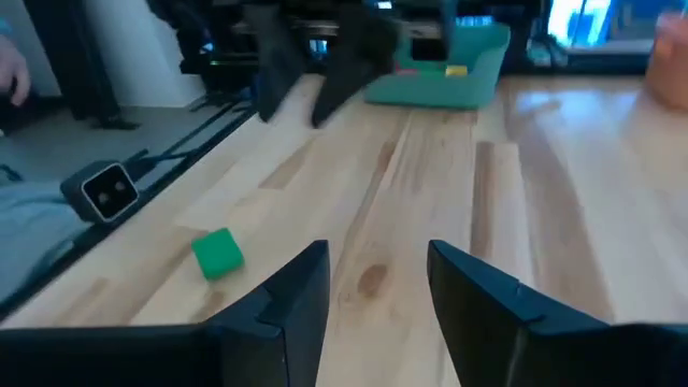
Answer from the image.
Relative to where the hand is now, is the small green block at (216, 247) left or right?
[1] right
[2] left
2
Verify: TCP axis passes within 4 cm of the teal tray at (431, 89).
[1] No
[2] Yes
1
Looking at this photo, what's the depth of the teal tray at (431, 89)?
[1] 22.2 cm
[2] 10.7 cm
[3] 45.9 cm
3
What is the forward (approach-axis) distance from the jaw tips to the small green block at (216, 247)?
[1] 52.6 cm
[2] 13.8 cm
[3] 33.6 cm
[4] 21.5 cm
2
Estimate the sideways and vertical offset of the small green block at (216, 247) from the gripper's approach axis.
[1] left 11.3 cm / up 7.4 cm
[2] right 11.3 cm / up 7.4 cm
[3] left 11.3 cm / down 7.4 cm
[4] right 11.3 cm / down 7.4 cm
3
